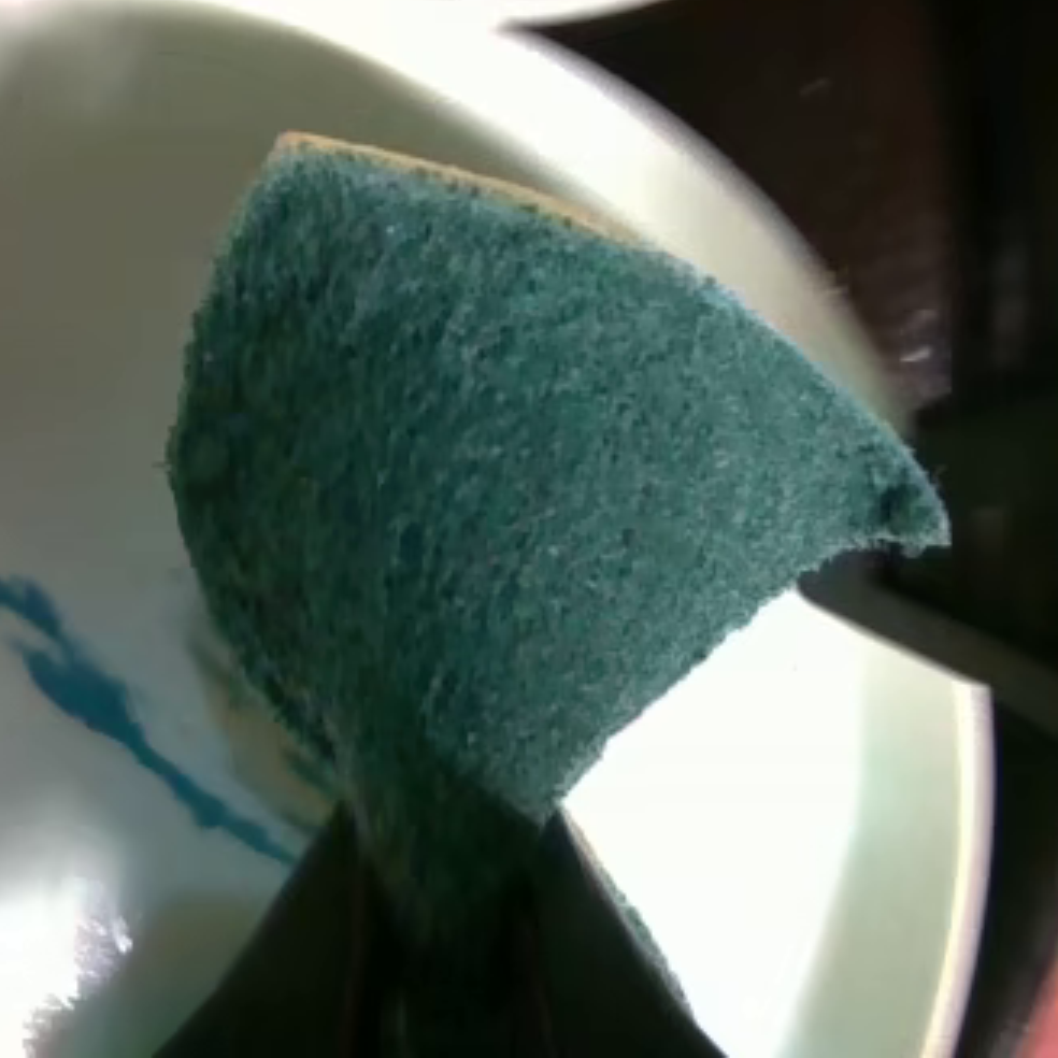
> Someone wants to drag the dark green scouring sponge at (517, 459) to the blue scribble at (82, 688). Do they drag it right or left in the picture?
left
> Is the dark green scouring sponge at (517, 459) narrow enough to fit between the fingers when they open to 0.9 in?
no
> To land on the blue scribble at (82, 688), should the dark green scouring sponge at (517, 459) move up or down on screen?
down
